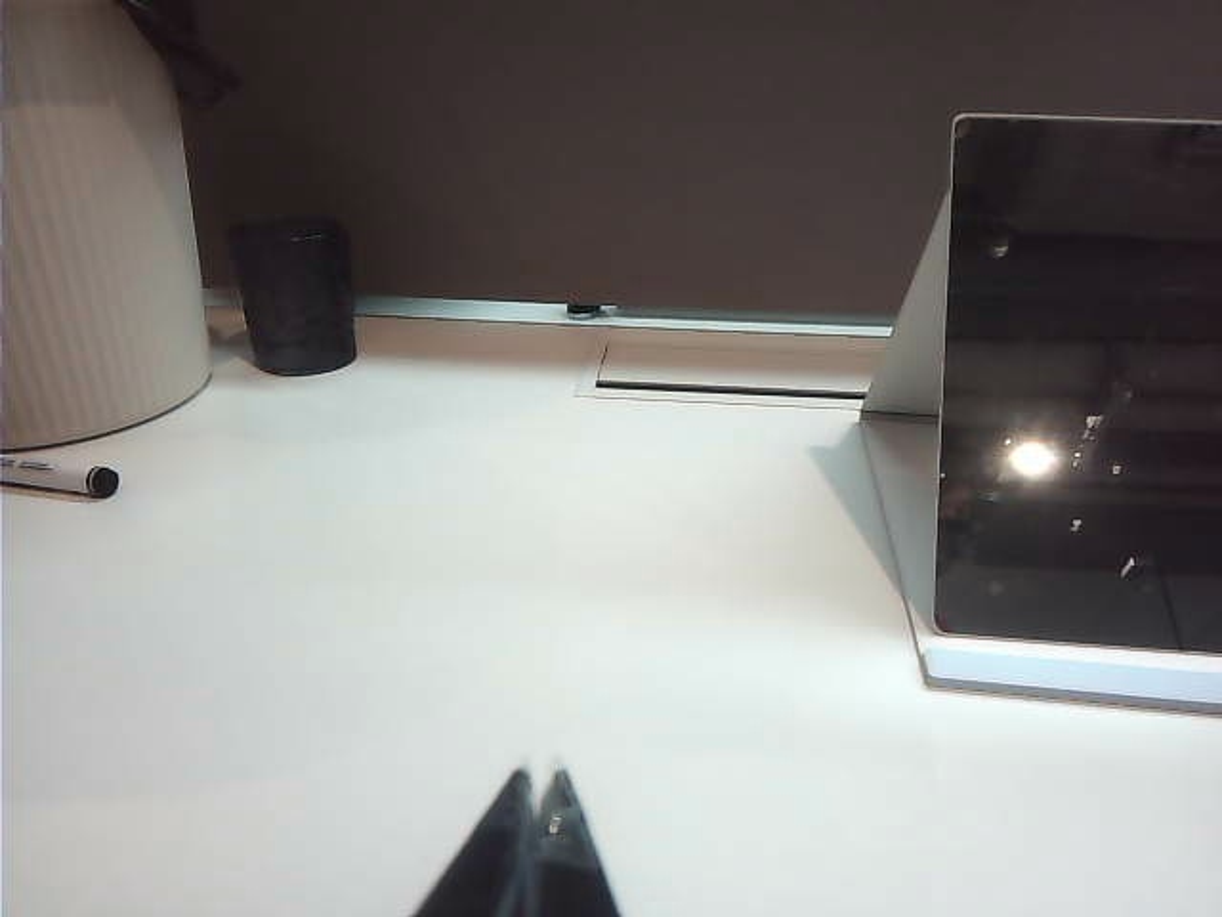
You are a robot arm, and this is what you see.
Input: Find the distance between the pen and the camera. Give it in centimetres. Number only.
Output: 47.1
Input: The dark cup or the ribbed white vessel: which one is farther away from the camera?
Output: dark cup
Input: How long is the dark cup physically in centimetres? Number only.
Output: 11.1
